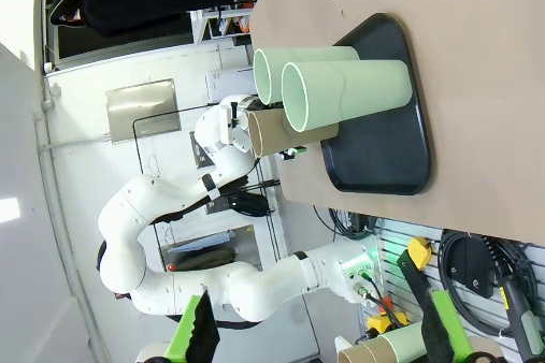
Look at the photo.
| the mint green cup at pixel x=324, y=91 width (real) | 2.8 in |
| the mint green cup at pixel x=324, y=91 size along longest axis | 6.8 in |
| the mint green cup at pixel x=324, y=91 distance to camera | 17.2 in |
